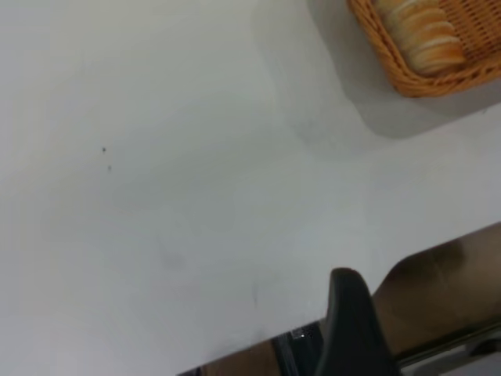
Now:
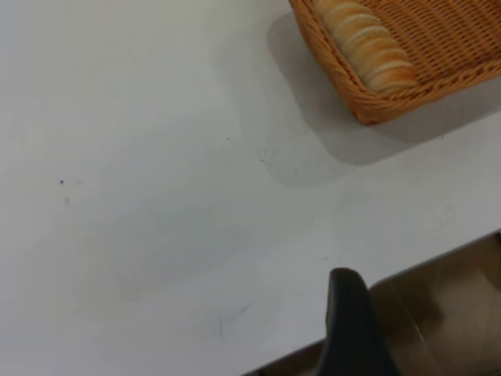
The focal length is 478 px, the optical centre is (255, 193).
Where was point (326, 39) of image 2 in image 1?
[371, 15]
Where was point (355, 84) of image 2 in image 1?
[399, 66]
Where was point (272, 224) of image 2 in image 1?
[308, 200]
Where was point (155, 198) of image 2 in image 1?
[196, 172]
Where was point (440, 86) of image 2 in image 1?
[488, 70]
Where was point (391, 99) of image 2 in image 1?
[436, 84]
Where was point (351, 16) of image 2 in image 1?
out of view
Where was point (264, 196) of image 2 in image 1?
[301, 171]
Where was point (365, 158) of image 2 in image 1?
[404, 133]
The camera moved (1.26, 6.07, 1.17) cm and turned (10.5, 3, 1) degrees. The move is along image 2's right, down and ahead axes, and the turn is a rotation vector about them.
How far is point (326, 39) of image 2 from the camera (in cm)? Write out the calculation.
Match in image 1: (371, 15)
Lens distortion: small
Without the rotation = (371, 15) rotated by (-10.5, -3, -1) degrees = (338, 109)
Disparity in y = 109 - 39 = 70 px
Pixels from centre = 109 - 193 = -84 px
Depth = (focal length · move down - pixels from centre · move ahead) / disparity = (478 · 6.07 - (-84) · 1.17) / 70 = (2901.46 - (-98.28)) / 70 = 2999.74 / 70 = 42.9 cm
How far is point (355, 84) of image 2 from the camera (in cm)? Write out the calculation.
Match in image 1: (399, 66)
Lens distortion: small
Without the rotation = (399, 66) rotated by (-10.5, -3, -1) degrees = (367, 155)
Disparity in y = 155 - 84 = 71 px
Pixels from centre = 155 - 193 = -38 px
Depth = (focal length · move down - pixels from centre · move ahead) / disparity = (478 · 6.07 - (-38) · 1.17) / 71 = (2901.46 - (-44.46)) / 71 = 2945.92 / 71 = 41.5 cm
